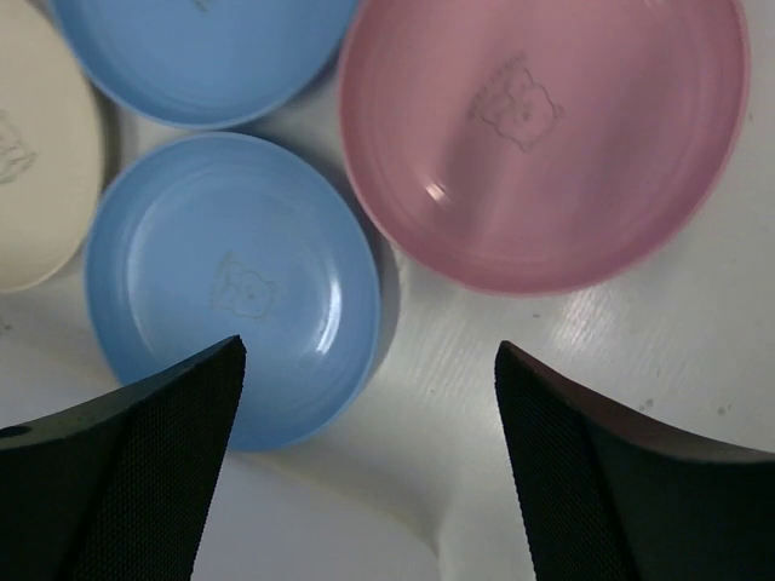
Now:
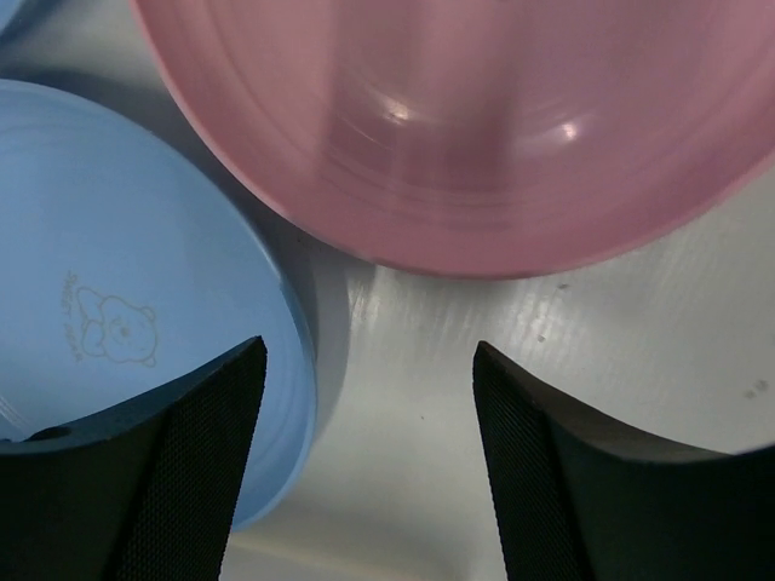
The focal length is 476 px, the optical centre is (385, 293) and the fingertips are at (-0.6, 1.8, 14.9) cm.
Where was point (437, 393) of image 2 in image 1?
[455, 377]
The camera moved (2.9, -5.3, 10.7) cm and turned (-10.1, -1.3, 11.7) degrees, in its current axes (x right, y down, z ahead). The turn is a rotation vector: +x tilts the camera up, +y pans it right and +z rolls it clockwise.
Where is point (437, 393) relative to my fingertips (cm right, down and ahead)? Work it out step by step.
Match in image 1: (455, 377)
Lens distortion: small
With the camera's turn undone = (455, 377) rotated by (10.1, 1.3, -11.7) degrees = (472, 276)
Parallax in y = 276 − 393 = -117 px
Pixels from centre = 276 − 293 = -17 px
Depth = (focal length × move down − pixels from centre × move ahead) / parallax = (476 × (-5.3) − (-17) × 10.7) / (-117) = (-2522.8 − (-181.9)) / (-117) = -2340.9 / (-117) = 20.0 cm
Right of the camera = (x − centre x) × depth / focal length = (437 − 385) × 20.0 / 476 = 2.2 cm
Down from the camera = (y − centre y) × depth / focal length = (393 − 293) × 20.0 / 476 = 4.2 cm
Offset = (right, down, depth) − fingertips = (2.2, 4.2, 20.0) − (-0.6, 1.8, 14.9) = (2.8, 2.4, 5.1) cm
Would closing now pinch that exact spot? no
